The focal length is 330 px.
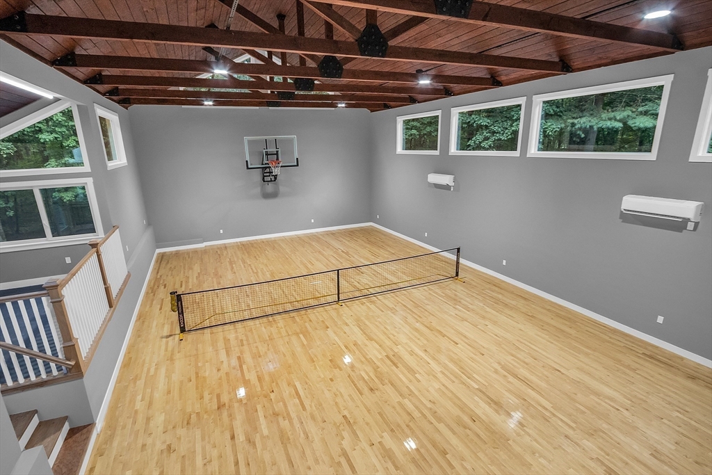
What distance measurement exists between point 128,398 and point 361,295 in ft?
11.0

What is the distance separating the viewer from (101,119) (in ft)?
17.9

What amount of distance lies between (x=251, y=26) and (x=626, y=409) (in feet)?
21.8

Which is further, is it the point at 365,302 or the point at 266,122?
the point at 266,122

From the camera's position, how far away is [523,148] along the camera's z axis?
545 centimetres

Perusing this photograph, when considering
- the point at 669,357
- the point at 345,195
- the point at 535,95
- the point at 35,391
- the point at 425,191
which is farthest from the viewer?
the point at 345,195

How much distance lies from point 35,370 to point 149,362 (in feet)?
3.32

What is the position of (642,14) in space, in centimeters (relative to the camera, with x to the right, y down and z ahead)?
(255, -199, 296)

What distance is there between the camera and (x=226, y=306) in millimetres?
5359

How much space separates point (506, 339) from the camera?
14.1ft

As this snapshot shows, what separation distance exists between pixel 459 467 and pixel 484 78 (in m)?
5.32

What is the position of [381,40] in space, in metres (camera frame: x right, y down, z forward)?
(0.25, -1.92, 3.25)

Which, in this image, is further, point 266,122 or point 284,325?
point 266,122

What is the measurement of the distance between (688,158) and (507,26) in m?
2.69

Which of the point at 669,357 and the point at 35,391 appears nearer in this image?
the point at 35,391

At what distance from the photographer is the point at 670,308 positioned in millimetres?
3947

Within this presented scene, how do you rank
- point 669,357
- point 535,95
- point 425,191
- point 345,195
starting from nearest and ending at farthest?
1. point 669,357
2. point 535,95
3. point 425,191
4. point 345,195

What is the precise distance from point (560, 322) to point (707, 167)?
241 cm

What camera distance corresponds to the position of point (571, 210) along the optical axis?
4867 mm

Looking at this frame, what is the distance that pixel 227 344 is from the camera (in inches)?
170

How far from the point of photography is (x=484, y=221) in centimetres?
637

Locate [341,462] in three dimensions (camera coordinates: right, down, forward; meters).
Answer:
(-0.11, 1.81, 2.68)

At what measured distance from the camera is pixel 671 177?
12.3 ft
